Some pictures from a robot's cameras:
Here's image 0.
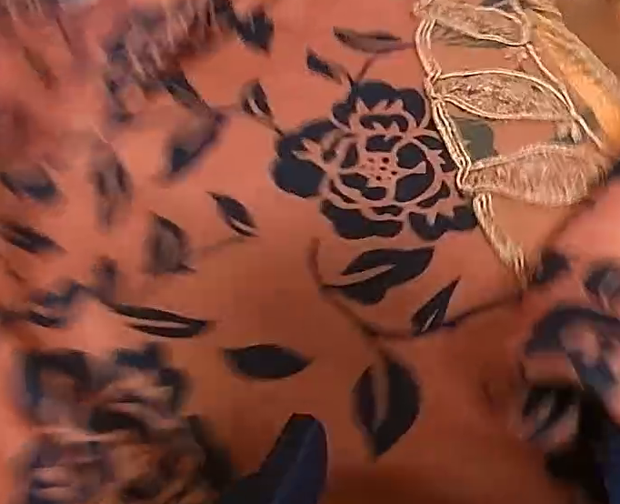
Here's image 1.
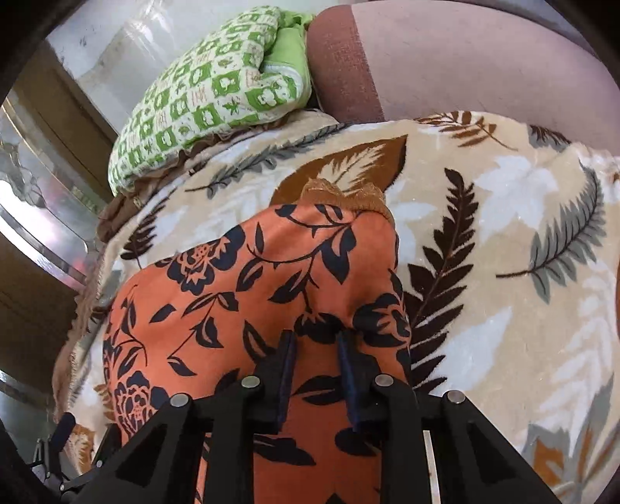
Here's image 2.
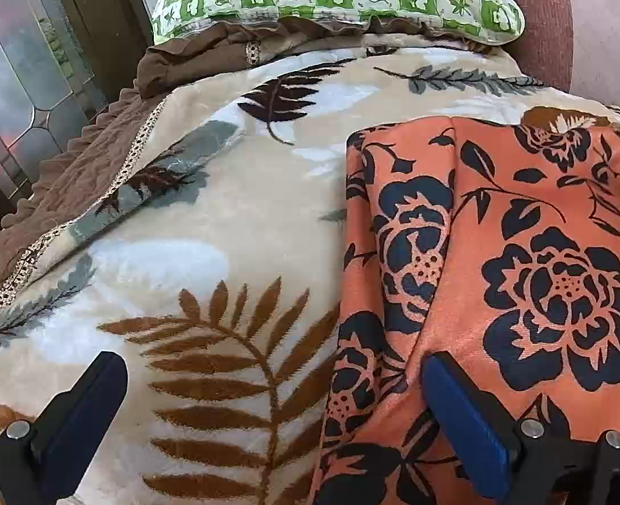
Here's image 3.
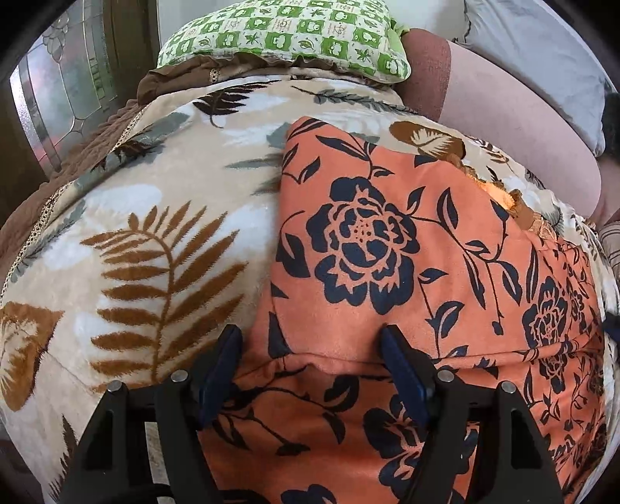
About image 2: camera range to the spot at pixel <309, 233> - 8 in
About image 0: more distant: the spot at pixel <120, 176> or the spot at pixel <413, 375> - the spot at pixel <120, 176>
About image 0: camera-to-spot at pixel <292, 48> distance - 9 in
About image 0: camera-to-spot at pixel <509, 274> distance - 6 in
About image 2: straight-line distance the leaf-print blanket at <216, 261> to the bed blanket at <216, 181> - 3 in
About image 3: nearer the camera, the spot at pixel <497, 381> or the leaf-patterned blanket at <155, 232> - the spot at pixel <497, 381>
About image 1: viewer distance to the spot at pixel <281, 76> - 9 in
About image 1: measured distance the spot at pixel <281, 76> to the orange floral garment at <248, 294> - 12 in
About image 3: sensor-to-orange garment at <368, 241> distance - 5 in
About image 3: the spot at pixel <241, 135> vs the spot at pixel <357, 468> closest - the spot at pixel <357, 468>
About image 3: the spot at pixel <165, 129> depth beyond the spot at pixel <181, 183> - 1 in
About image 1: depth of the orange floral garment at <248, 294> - 5 in
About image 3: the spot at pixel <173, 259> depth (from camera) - 5 in
